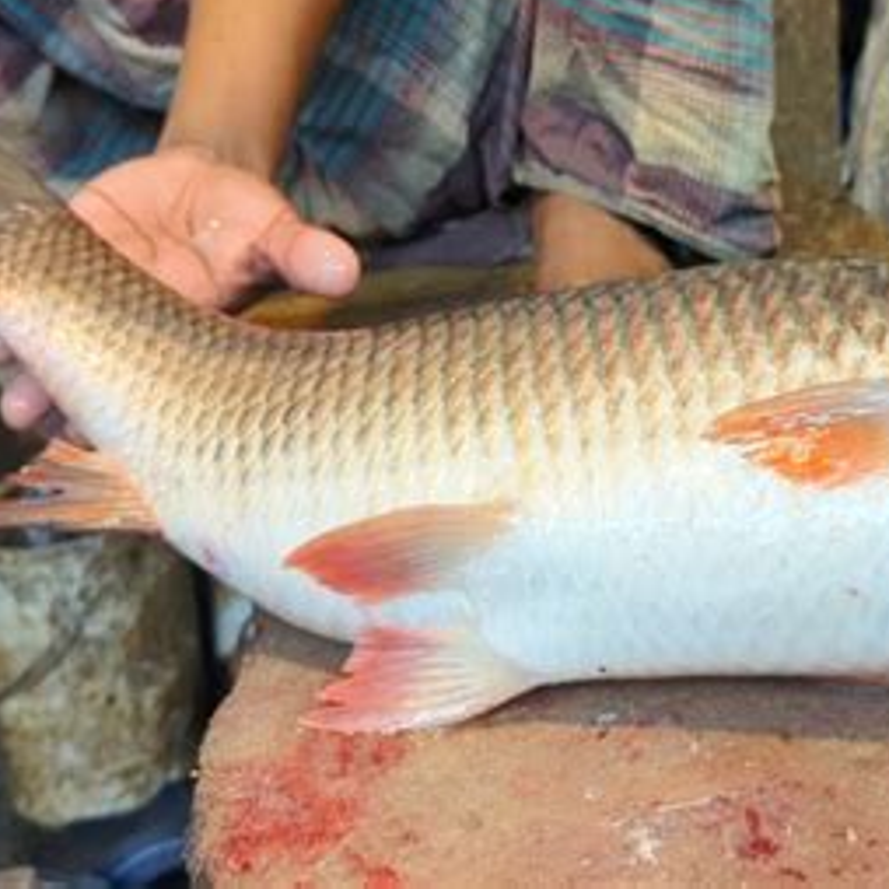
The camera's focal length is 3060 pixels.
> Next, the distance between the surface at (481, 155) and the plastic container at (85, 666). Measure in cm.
Approximately 46.8 cm.
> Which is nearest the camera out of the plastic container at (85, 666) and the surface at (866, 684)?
Pretty sure it's the surface at (866, 684).
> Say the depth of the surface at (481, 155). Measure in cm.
Roughly 200.1 cm from the viewpoint.
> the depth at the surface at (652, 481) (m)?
I'd estimate 1.336 m.
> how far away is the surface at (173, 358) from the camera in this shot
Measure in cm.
Maybe 147.7 cm.
